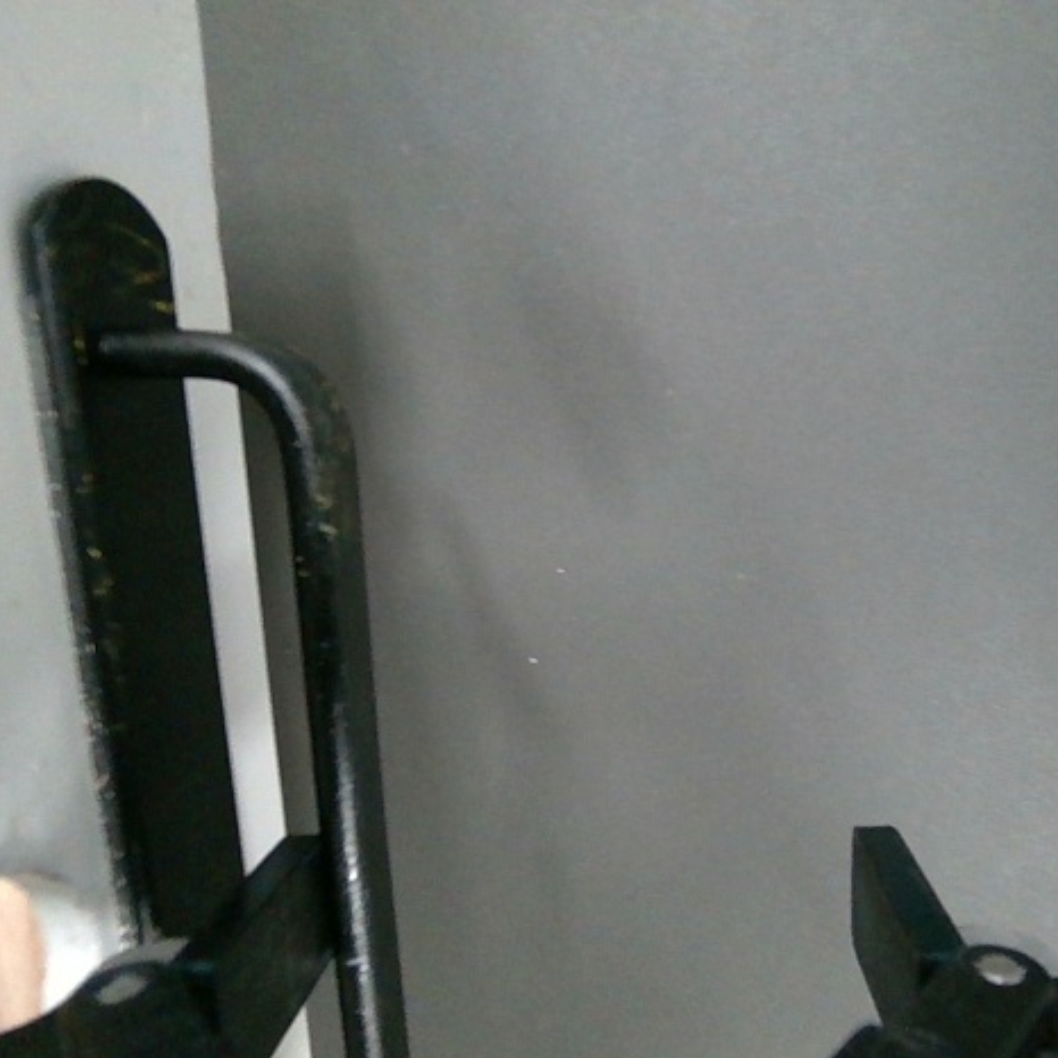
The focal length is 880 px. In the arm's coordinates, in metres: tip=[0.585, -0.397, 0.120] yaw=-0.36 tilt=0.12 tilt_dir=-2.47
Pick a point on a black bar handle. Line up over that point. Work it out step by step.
Black bar handle: pixel (328, 593)
Where the gripper would land: (647, 667)
Offset right in the picture: about -0.034 m
Offset up in the picture: about 0.063 m
Picture right, in the arm's axes = (cos(yaw), sin(yaw)) = (cos(-0.36), sin(-0.36)) = (0.936, -0.352)
Picture up, in the arm's axes = (-sin(yaw), cos(yaw)) = (0.352, 0.936)
Move = offset right * picture right + offset up * picture up = -0.034 * (0.936, -0.352) + 0.063 * (0.352, 0.936) = (-0.010, 0.071) m
New position = tip + move = (0.585, -0.397) + (-0.010, 0.071) = (0.575, -0.326) m
Length of the move = sqrt((-0.010)^2 + 0.071^2) = 0.072 m
Lined up before moving (within 0.02 m)? 0.072 >= 0.02, so no
